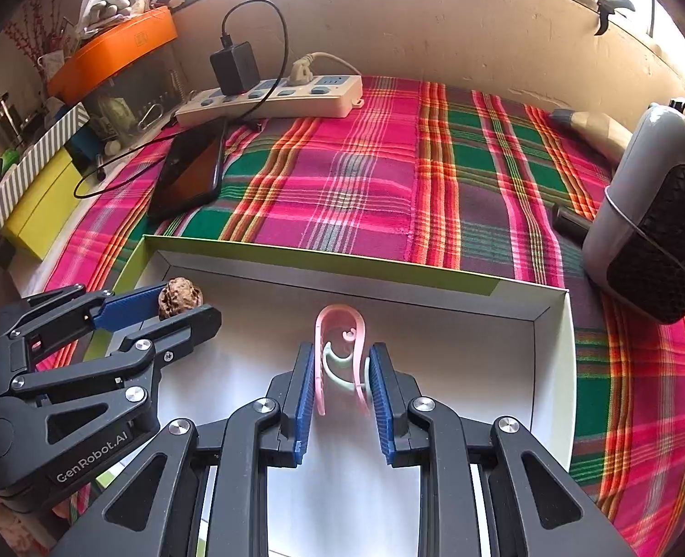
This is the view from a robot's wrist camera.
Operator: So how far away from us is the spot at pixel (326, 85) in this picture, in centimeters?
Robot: 25.5
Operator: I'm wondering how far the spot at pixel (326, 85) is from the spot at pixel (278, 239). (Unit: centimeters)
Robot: 20.3
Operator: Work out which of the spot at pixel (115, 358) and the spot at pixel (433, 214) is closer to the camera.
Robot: spot at pixel (115, 358)
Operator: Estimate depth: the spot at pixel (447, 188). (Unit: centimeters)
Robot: 18.7
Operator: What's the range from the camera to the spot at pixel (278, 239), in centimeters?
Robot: 17.5
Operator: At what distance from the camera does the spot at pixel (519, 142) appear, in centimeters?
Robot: 22.0
